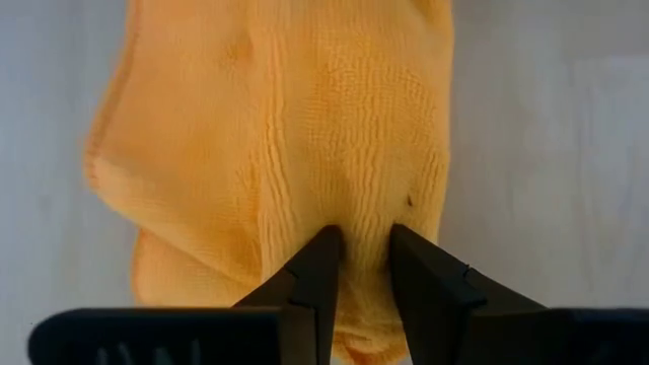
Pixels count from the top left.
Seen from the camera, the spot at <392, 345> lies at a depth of 103 millimetres.
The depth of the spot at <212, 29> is 115 millimetres.
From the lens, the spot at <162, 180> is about 114 millimetres away.
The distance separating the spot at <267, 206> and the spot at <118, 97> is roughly 73 millimetres.
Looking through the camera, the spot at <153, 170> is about 114 millimetres away.
